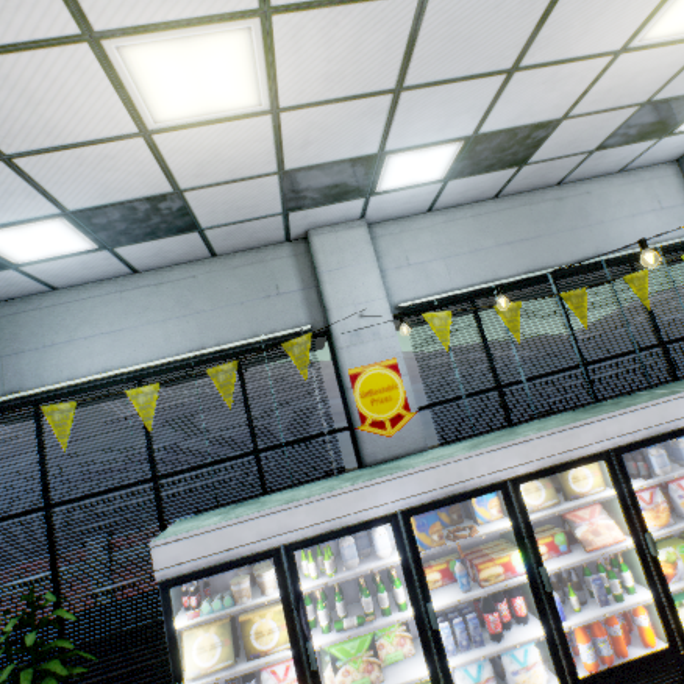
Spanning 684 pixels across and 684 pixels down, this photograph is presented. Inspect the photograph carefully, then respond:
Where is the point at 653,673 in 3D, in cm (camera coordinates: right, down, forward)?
(261, 274, 447)

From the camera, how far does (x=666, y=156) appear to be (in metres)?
6.22

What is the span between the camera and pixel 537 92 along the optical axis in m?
3.88

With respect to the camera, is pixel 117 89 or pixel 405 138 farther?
pixel 405 138

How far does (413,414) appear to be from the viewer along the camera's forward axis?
5502mm

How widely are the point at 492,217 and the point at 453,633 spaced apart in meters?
4.47

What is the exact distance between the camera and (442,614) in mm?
5031

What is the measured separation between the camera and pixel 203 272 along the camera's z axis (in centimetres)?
582

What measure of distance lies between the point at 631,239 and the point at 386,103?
14.3 feet

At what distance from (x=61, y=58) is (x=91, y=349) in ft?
12.3

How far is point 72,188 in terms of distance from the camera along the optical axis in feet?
12.0

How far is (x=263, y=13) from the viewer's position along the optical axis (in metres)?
2.45

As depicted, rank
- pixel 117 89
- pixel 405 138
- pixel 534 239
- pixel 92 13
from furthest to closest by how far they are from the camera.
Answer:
pixel 534 239, pixel 405 138, pixel 117 89, pixel 92 13

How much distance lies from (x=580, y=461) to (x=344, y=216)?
3.42 metres

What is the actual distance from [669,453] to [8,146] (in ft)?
20.3

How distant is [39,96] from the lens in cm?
267

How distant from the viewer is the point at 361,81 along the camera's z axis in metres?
3.21

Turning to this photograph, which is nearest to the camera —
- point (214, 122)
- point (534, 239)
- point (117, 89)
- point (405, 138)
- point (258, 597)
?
point (117, 89)

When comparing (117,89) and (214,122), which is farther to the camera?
(214,122)

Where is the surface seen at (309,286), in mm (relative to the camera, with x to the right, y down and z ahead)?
(-376, -687, 5880)

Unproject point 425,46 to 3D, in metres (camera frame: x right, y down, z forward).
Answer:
(0.53, -1.90, 3.00)

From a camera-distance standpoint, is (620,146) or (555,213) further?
(555,213)

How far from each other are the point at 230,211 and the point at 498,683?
4935mm
